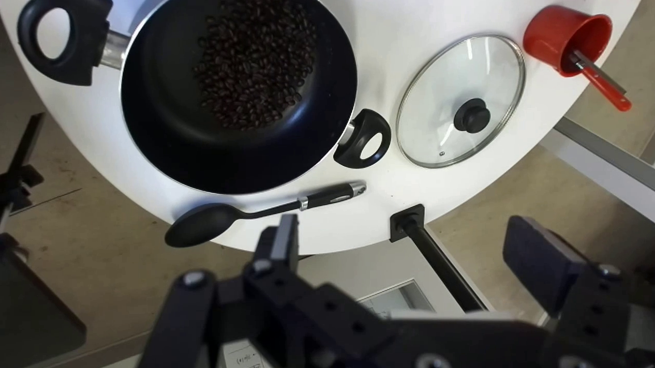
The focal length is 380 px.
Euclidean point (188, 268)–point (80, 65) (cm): 164.1
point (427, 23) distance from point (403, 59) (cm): 5.7
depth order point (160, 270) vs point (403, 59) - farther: point (160, 270)
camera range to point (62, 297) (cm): 164.8
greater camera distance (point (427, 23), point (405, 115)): point (405, 115)
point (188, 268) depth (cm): 182.2
